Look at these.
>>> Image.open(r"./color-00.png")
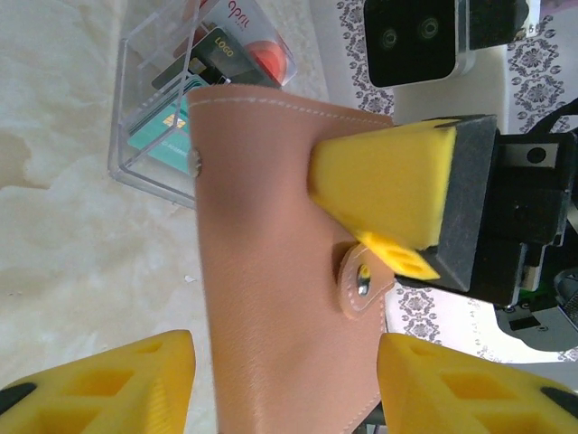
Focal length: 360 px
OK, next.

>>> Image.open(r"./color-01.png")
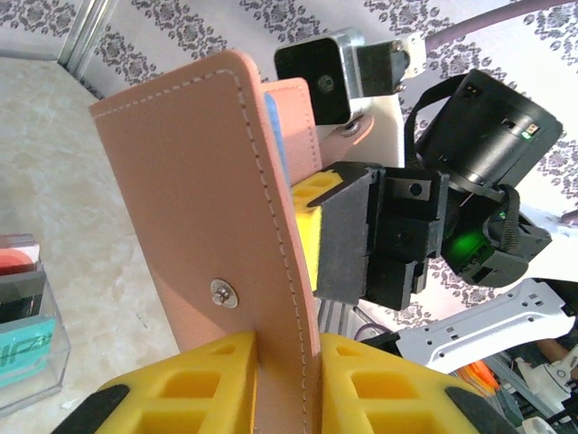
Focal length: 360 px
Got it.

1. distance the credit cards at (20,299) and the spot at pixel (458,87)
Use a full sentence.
The real-world distance between the credit cards at (20,299) and the spot at pixel (458,87) is approximately 0.363 m.
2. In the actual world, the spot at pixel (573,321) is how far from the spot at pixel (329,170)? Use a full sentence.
The real-world distance between the spot at pixel (573,321) and the spot at pixel (329,170) is approximately 0.398 m.
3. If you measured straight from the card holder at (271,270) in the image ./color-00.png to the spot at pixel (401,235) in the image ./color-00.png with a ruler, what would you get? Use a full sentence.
The direct distance between the card holder at (271,270) in the image ./color-00.png and the spot at pixel (401,235) in the image ./color-00.png works out to 0.036 m.
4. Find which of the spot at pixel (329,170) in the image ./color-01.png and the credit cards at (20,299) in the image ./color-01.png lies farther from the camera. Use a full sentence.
Of the spot at pixel (329,170) in the image ./color-01.png and the credit cards at (20,299) in the image ./color-01.png, the one with the larger depth is the credit cards at (20,299) in the image ./color-01.png.
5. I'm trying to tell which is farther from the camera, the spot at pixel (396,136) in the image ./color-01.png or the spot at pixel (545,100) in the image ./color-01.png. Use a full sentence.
In terms of distance to the camera, between the spot at pixel (396,136) in the image ./color-01.png and the spot at pixel (545,100) in the image ./color-01.png the larger belongs to the spot at pixel (545,100) in the image ./color-01.png.
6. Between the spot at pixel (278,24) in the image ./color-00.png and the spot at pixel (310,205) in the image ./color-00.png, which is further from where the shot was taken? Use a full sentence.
Of the spot at pixel (310,205) in the image ./color-00.png and the spot at pixel (278,24) in the image ./color-00.png, the one farther from the camera is the spot at pixel (278,24) in the image ./color-00.png.
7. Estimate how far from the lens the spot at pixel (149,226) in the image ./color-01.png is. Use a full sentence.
From the lens, the spot at pixel (149,226) in the image ./color-01.png is about 0.099 m away.
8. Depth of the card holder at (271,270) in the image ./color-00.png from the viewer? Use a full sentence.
The distance between the lens and the card holder at (271,270) in the image ./color-00.png is 0.086 m.
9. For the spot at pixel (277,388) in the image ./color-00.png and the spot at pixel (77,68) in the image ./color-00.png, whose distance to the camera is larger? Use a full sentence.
Seen from the camera, of the spot at pixel (277,388) in the image ./color-00.png and the spot at pixel (77,68) in the image ./color-00.png the further one is the spot at pixel (77,68) in the image ./color-00.png.
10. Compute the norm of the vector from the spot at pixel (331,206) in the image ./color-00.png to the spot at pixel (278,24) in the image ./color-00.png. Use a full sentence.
The spot at pixel (331,206) in the image ./color-00.png and the spot at pixel (278,24) in the image ./color-00.png are 0.471 m apart.
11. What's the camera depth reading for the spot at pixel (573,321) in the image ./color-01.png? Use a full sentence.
The photo places the spot at pixel (573,321) in the image ./color-01.png at a depth of 0.388 m.
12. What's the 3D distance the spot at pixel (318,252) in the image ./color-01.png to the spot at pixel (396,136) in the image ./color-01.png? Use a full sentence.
Between the spot at pixel (318,252) in the image ./color-01.png and the spot at pixel (396,136) in the image ./color-01.png, the distance is 0.080 m.
